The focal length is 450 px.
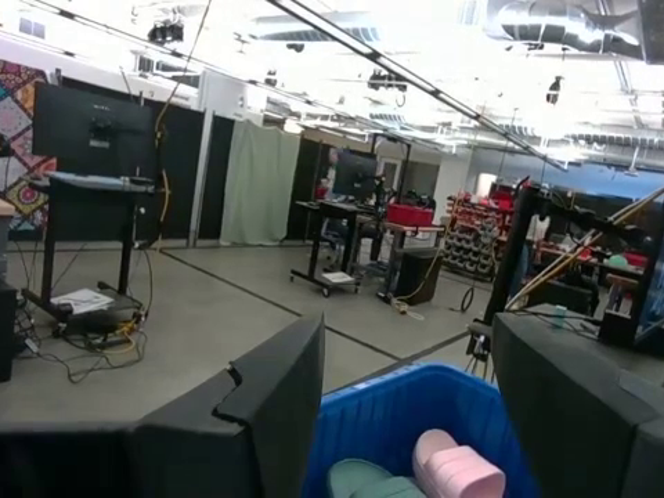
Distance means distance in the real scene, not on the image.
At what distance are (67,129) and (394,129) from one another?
3.770 m

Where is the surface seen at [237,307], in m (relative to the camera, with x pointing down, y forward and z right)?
(0.481, 3.733, -0.765)

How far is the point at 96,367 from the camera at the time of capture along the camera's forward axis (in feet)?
8.654

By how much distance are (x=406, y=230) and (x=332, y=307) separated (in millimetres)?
1176

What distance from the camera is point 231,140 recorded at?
521.4 cm

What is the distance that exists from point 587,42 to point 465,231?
210.0 centimetres

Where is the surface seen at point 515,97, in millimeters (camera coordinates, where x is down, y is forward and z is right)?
(-1737, 4972, 2101)

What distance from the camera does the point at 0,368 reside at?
236.3 centimetres

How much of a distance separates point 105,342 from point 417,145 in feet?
13.395

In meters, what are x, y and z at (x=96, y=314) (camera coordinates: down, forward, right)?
(0.431, 3.051, -1.537)

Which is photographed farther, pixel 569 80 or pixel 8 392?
pixel 569 80

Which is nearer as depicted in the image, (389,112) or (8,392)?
(8,392)

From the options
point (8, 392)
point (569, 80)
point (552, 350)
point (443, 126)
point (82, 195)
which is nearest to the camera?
point (552, 350)

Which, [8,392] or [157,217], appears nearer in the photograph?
[8,392]

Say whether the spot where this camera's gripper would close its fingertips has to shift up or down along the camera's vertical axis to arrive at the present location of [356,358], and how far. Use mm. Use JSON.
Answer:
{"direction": "down", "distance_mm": 730}

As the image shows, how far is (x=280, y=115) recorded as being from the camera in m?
5.603

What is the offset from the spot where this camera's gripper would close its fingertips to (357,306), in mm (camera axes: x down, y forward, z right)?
(497, 3931, 219)

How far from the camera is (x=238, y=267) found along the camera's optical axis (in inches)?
191.80

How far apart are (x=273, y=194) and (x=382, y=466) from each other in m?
5.040

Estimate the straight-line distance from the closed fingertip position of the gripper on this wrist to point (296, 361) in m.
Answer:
0.039

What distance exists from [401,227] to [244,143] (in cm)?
210.9

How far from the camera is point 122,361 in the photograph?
273.3 centimetres

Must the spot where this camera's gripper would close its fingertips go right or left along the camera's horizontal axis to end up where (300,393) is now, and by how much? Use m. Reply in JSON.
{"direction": "left", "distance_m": 0.025}

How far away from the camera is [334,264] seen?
15.784 ft

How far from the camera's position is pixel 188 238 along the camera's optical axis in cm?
516.8

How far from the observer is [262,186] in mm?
5447

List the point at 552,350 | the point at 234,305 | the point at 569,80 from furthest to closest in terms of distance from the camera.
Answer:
the point at 569,80 → the point at 234,305 → the point at 552,350
